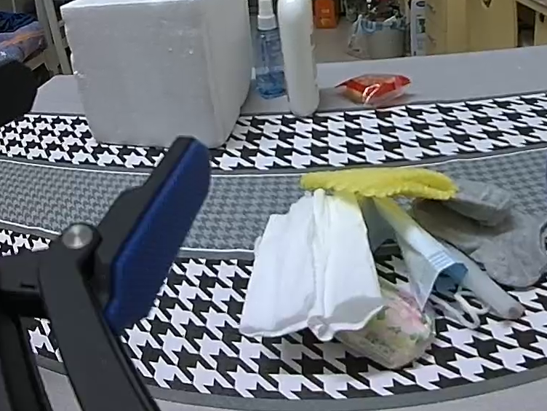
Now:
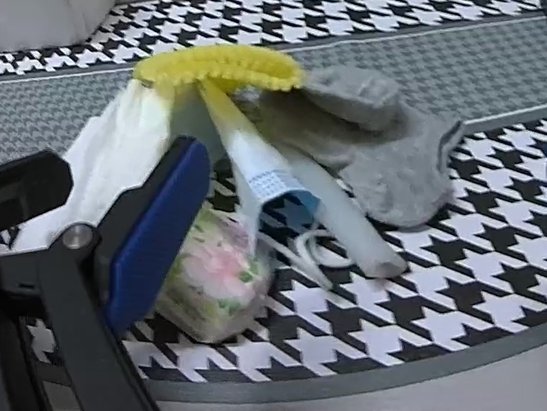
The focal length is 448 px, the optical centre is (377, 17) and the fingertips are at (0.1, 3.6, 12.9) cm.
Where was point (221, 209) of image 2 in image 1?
[388, 281]
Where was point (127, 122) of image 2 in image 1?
[323, 220]
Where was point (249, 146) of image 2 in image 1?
[422, 235]
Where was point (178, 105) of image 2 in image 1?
[362, 208]
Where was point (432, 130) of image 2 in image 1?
[532, 224]
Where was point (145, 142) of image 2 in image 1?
[349, 235]
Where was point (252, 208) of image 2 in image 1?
[429, 277]
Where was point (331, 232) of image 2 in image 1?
[472, 292]
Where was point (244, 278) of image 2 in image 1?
[423, 321]
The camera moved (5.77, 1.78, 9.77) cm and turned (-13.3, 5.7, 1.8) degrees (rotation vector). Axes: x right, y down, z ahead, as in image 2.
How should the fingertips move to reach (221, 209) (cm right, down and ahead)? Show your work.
In image 1: (388, 281)
Lens distortion: too large to triangulate
Depth ≈ 19.2 cm
Right of the camera ≈ -7.5 cm
Down from the camera ≈ 9.2 cm
Offset = (right, down, depth) − fingertips = (-7.5, 9.2, 19.2) − (0.1, 3.6, 12.9) = (-7.6, 5.6, 6.3) cm
Would the fingertips close on that exact spot? no
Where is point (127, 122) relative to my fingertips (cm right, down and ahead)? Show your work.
In image 1: (323, 220)
Lens distortion: too large to triangulate
Depth ≈ 17.5 cm
Right of the camera ≈ -11.3 cm
Down from the camera ≈ 4.7 cm
Offset = (right, down, depth) − fingertips = (-11.3, 4.7, 17.5) − (0.1, 3.6, 12.9) = (-11.4, 1.1, 4.6) cm
Would the fingertips close on that exact spot? no
